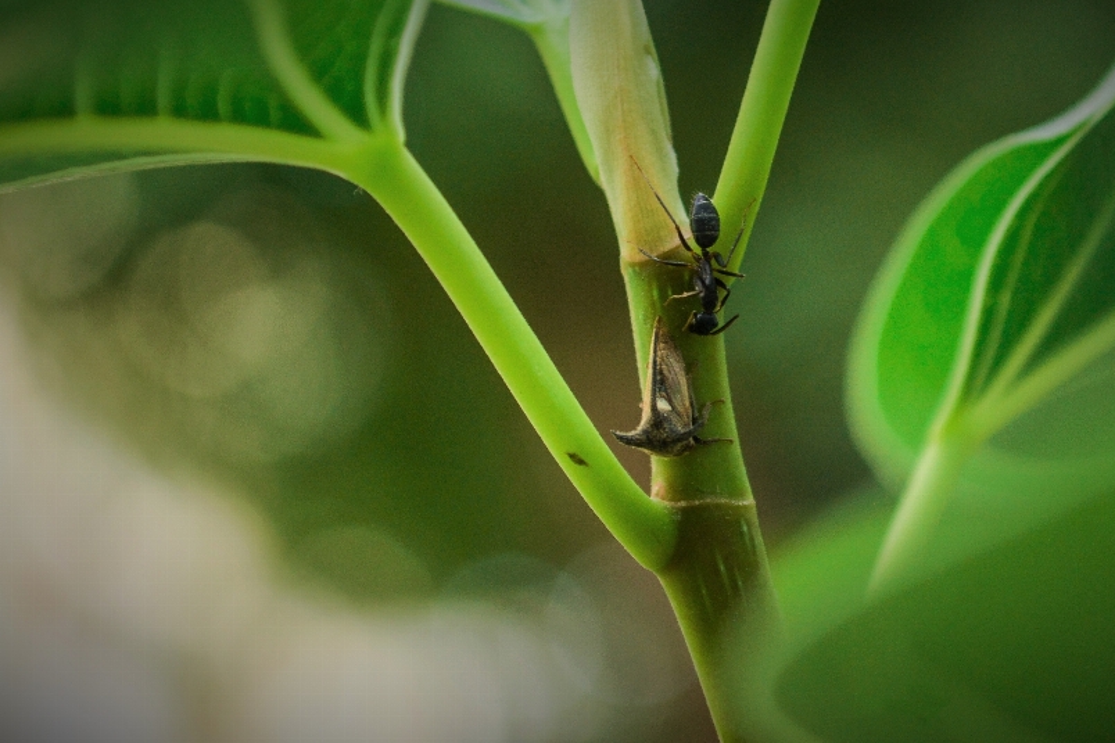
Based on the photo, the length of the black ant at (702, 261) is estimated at 0.4 in.
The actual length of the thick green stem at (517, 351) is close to 0.9 in.
